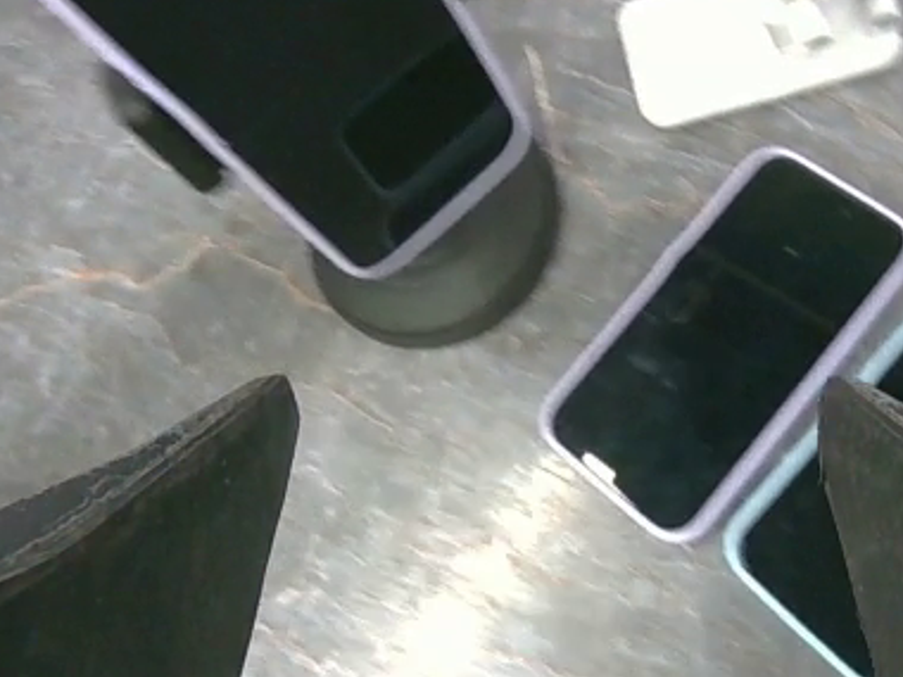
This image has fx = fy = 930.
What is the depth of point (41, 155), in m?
0.47
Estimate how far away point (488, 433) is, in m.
0.37
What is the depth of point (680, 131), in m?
0.40
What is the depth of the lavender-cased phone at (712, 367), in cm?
35.4
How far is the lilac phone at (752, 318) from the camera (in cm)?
35.3
